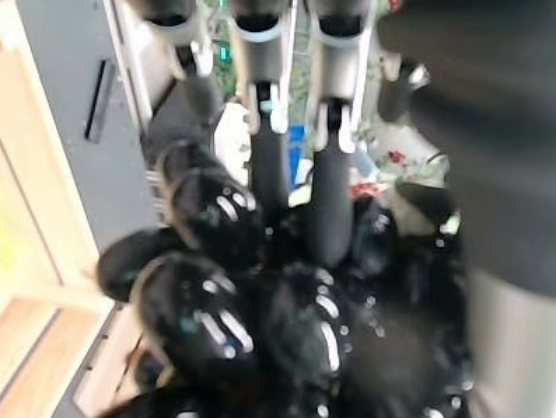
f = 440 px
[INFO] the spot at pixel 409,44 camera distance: 6.8 centimeters
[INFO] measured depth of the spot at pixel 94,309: 53.8 centimeters
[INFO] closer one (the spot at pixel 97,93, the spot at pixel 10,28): The spot at pixel 10,28
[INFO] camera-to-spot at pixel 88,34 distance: 68.9 centimeters
